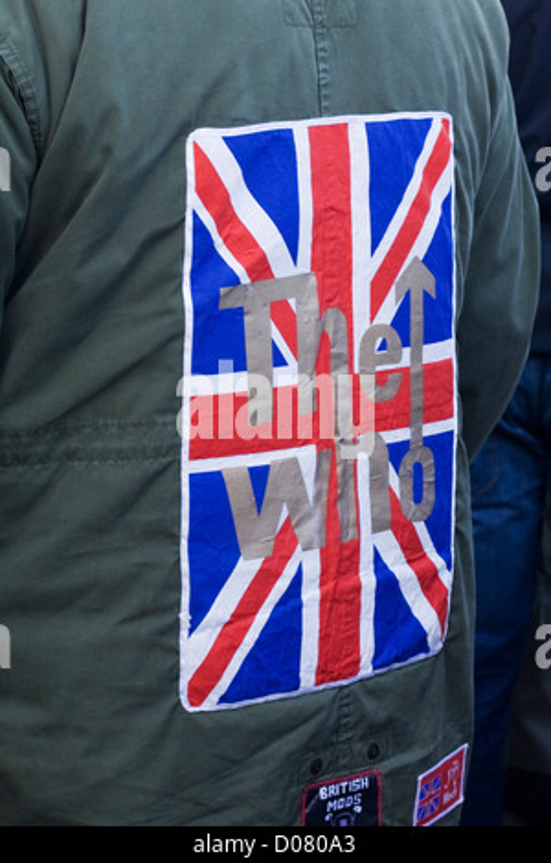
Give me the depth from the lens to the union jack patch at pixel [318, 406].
around 1.71 meters

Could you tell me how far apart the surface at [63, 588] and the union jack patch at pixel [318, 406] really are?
around 0.28 meters

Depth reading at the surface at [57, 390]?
around 1.61 meters

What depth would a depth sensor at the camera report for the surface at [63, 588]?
around 1.65 meters

